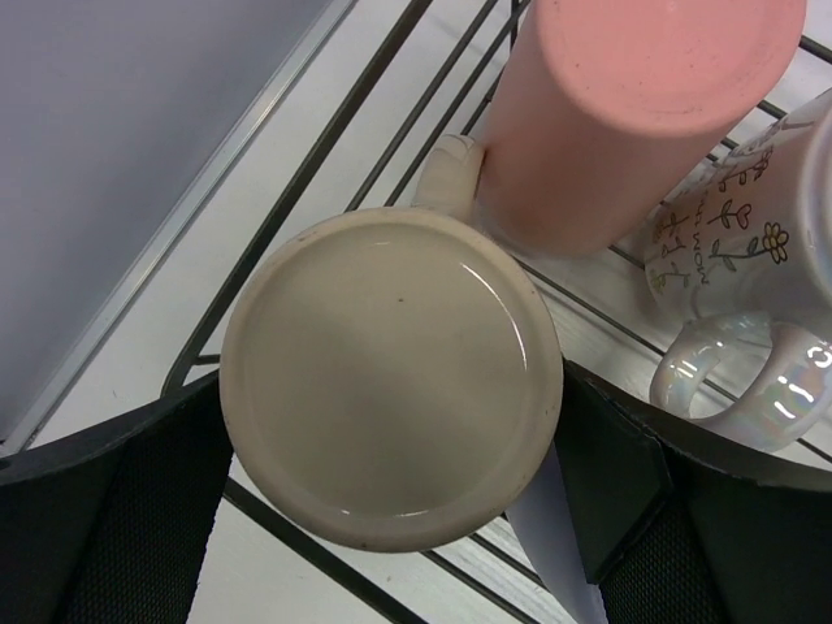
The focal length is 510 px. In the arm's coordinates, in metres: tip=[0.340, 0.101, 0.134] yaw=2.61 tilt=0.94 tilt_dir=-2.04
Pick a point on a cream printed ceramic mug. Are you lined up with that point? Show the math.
Cream printed ceramic mug: pixel (391, 369)
Spot straight below the gripper: (396, 399)
Error right in the picture ≈ 0.004 m
Error up in the picture ≈ 0.008 m
Picture right, in the arm's axes = (cos(yaw), sin(yaw)) = (cos(2.61), sin(2.61)) = (-0.862, 0.507)
Picture up, in the arm's axes = (-sin(yaw), cos(yaw)) = (-0.507, -0.862)
Move = error right · picture right + error up · picture up = 0.004 · (-0.862, 0.507) + 0.008 · (-0.507, -0.862) = (-0.008, -0.005) m
Target = tip + move = (0.340, 0.101) + (-0.008, -0.005) = (0.332, 0.096) m
Distance to move = √((-0.008)² + (-0.005)²) = 0.009 m
Lined up (within 0.02 m)? 0.009 < 0.02, so yes
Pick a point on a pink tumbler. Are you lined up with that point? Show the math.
Pink tumbler: pixel (616, 96)
Spot straight below the gripper: (396, 399)
Error right in the picture ≈ 0.055 m
Error up in the picture ≈ 0.072 m
Picture right, in the arm's axes = (cos(yaw), sin(yaw)) = (cos(2.61), sin(2.61)) = (-0.862, 0.507)
Picture up, in the arm's axes = (-sin(yaw), cos(yaw)) = (-0.507, -0.862)
Move = error right · picture right + error up · picture up = 0.055 · (-0.862, 0.507) + 0.072 · (-0.507, -0.862) = (-0.084, -0.034) m
Target = tip + move = (0.340, 0.101) + (-0.084, -0.034) = (0.256, 0.067) m
Distance to move = √((-0.084)² + (-0.034)²) = 0.091 m
Lined up (within 0.02 m)? 0.091 ≥ 0.02, so no
